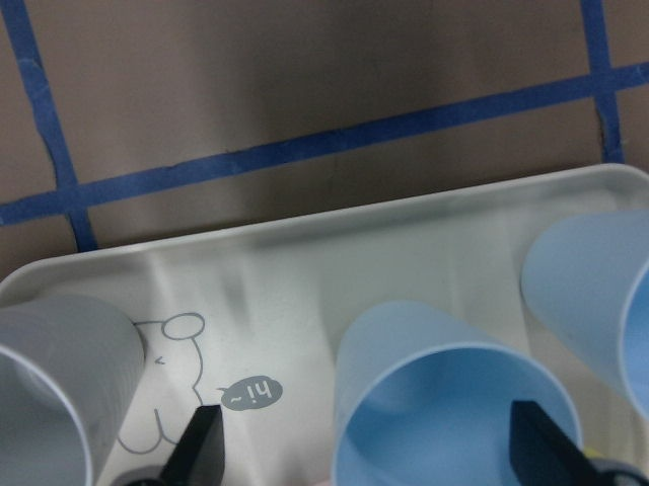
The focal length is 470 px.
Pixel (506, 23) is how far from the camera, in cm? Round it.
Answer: 20 centimeters.
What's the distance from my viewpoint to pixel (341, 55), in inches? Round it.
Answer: That's 8 inches.
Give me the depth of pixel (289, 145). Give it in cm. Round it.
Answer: Roughly 20 centimeters.
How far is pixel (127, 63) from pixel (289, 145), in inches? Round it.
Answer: The distance is about 3 inches.
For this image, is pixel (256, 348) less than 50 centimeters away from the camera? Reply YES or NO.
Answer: YES.
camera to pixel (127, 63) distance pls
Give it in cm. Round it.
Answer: It's roughly 19 centimeters from the lens.
